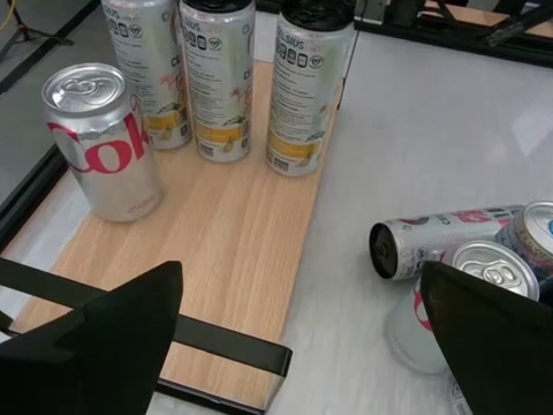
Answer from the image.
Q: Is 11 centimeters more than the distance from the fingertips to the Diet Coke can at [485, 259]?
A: No
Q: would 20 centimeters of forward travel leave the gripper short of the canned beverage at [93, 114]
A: No
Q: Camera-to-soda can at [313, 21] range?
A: 26.0 centimeters
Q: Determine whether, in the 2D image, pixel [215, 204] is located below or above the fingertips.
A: Above
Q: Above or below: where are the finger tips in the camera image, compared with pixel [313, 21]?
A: Below
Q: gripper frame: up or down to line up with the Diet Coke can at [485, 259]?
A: Down
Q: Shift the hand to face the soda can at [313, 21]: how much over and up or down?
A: 2.4 centimeters right, then 9.2 centimeters up
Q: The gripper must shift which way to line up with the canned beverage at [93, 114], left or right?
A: Left
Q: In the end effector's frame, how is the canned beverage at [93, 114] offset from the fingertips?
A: 12.3 centimeters left, then 3.2 centimeters up, then 15.5 centimeters forward
